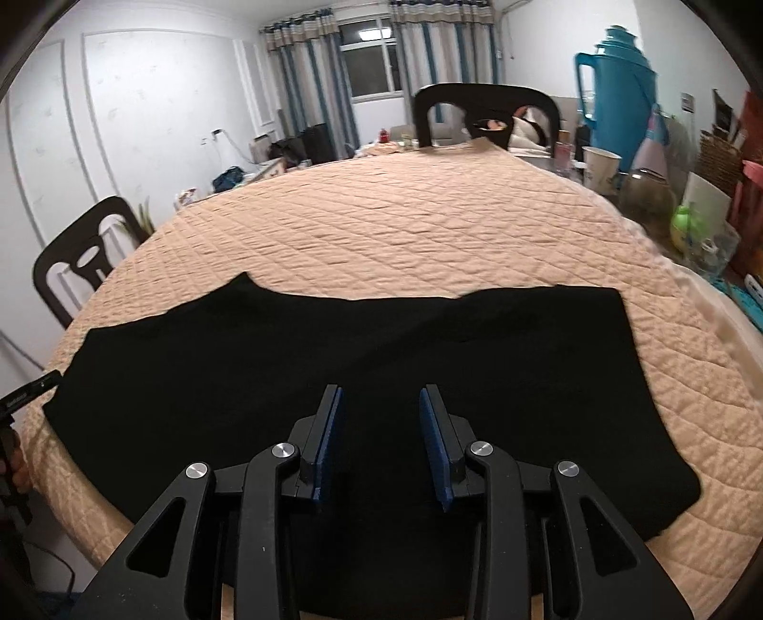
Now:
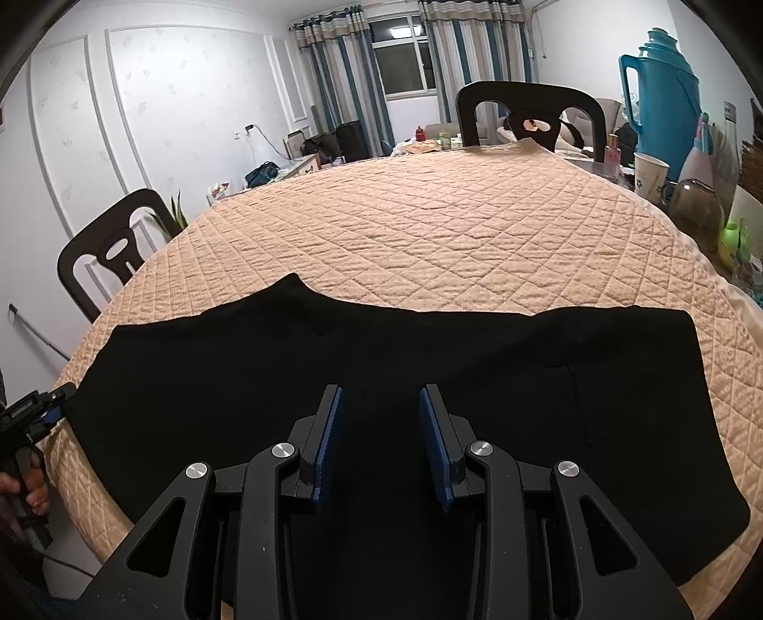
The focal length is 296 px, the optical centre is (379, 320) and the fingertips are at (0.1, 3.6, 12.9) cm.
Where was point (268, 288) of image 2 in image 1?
[224, 287]
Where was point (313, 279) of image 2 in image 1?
[263, 277]
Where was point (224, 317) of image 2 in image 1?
[185, 315]
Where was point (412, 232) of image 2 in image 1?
[355, 231]
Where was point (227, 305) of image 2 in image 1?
[188, 304]
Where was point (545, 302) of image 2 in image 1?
[471, 287]
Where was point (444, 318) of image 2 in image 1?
[375, 307]
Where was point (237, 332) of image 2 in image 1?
[196, 326]
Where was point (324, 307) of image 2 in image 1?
[269, 300]
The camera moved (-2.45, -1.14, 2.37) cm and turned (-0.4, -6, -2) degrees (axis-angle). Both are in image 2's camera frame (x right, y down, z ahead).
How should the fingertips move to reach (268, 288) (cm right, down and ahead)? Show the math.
Same point in image 1: (224, 287)
Lens distortion: too large to triangulate
Depth by eye ≈ 24.6 cm
Right of the camera ≈ -9.8 cm
Down from the camera ≈ -2.8 cm
From the fingertips = (right, down, depth) - fingertips = (-9.8, -2.8, 24.6) - (0.1, 3.6, 12.9) = (-9.9, -6.4, 11.7) cm
Between the fingers? no
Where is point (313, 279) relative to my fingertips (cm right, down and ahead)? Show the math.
Same point in image 1: (263, 277)
Lens distortion: too large to triangulate
Depth by eye ≈ 27.6 cm
Right of the camera ≈ -6.3 cm
Down from the camera ≈ -4.0 cm
From the fingertips = (right, down, depth) - fingertips = (-6.3, -4.0, 27.6) - (0.1, 3.6, 12.9) = (-6.4, -7.6, 14.7) cm
Between the fingers? no
